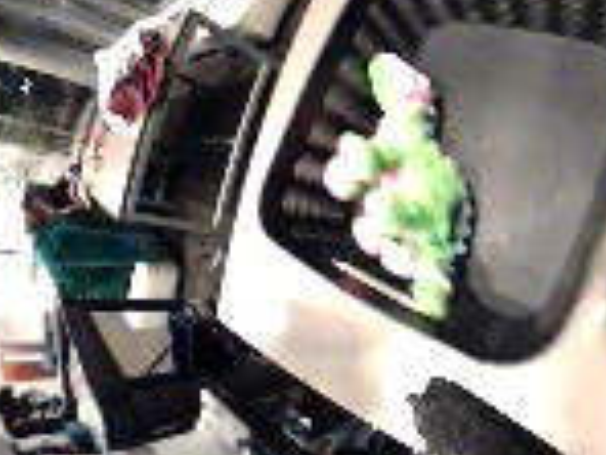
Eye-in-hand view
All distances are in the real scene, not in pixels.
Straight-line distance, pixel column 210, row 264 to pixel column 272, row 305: 154 cm.
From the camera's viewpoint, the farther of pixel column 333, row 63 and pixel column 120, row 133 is pixel column 120, row 133.
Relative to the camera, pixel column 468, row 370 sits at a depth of 27 cm.
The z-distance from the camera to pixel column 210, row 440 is 44 cm.
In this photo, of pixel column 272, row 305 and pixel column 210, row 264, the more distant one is pixel column 210, row 264.
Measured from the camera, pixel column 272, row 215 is 33 cm away.
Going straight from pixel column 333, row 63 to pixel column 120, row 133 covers 163 cm.
